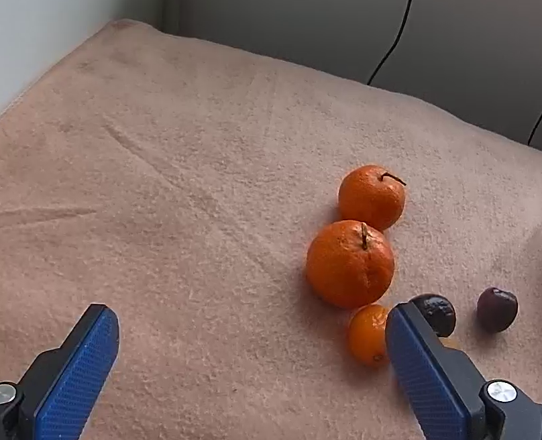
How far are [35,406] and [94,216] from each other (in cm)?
13.8

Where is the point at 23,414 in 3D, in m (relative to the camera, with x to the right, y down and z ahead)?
(-0.047, 0.039, 0.063)

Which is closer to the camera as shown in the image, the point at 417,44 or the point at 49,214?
the point at 49,214

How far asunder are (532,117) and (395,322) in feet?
1.605

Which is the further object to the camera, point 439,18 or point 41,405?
point 439,18

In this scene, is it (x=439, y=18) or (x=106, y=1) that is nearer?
(x=106, y=1)

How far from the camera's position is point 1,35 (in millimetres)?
182

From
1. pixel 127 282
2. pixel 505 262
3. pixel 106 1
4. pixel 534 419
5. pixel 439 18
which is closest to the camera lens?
pixel 534 419

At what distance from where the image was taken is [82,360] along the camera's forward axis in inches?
3.41

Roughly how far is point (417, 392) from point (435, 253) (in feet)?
0.497

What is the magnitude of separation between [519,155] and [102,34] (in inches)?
14.99

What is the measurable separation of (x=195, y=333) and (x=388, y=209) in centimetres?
11.6

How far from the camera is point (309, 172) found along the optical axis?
246 millimetres

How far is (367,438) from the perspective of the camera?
149 millimetres

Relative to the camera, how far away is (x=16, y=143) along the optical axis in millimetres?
203

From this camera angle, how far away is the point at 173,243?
0.193 m

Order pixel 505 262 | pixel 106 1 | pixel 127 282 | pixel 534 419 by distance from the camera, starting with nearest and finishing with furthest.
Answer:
pixel 534 419
pixel 127 282
pixel 505 262
pixel 106 1

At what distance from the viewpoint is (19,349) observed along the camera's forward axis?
13.9cm

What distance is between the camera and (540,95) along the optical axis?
428 mm

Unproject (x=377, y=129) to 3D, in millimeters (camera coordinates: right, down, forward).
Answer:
(78, -66, 290)

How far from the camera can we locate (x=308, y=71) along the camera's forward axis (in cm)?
32.6

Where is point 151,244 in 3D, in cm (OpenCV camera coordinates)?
(-5.6, 1.2, 19.0)
